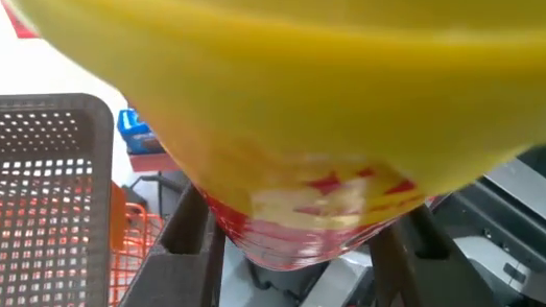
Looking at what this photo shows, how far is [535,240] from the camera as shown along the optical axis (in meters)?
0.419

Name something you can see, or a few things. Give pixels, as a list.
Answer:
- can [318,135]

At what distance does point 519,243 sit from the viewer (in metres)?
0.425

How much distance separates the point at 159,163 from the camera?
68.0 cm

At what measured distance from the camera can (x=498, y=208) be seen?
0.444 metres
